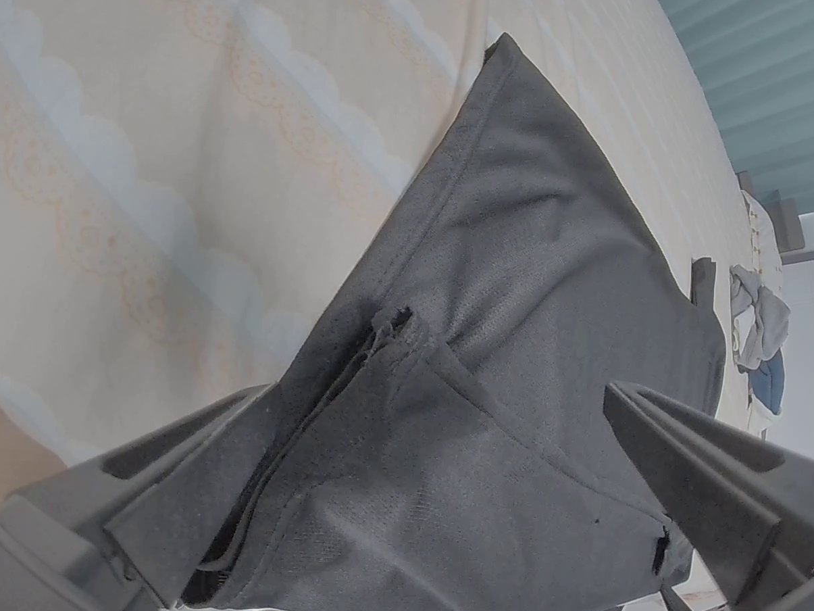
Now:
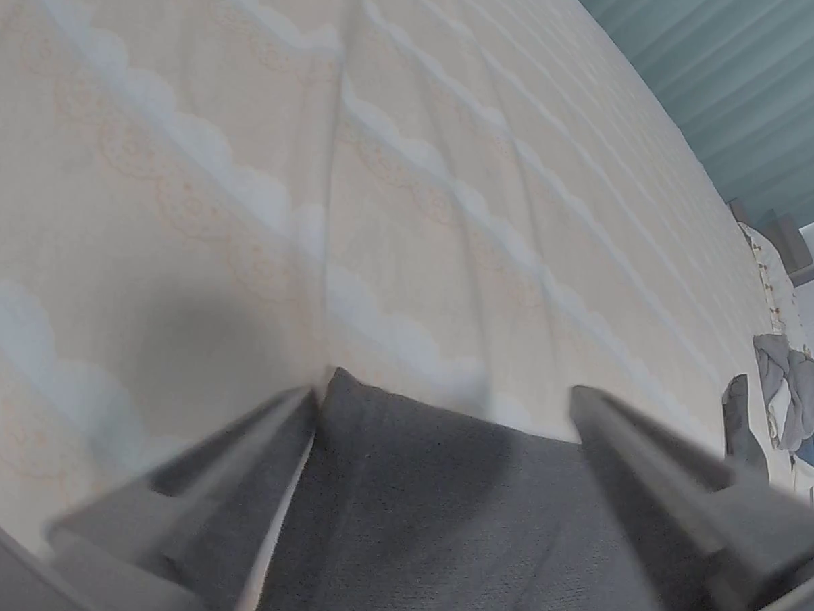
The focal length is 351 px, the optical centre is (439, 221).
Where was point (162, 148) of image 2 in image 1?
out of view
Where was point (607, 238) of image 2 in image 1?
[616, 93]
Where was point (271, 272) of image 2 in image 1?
[465, 4]
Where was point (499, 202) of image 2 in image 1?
[555, 34]
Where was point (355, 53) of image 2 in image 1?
out of view
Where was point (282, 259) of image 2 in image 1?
[468, 1]
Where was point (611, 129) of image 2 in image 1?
[632, 45]
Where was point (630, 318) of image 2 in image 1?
[626, 141]
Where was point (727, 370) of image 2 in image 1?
[699, 251]
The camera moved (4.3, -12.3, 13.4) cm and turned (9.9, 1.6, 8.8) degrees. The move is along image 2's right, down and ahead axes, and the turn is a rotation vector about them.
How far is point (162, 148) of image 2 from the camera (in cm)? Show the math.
Match in image 1: out of view, so can't triangulate
Depth by eye: about 9.4 cm
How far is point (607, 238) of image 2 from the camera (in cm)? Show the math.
Match in image 1: (616, 93)
Lens distortion: too large to triangulate
Depth by eye: about 25.4 cm
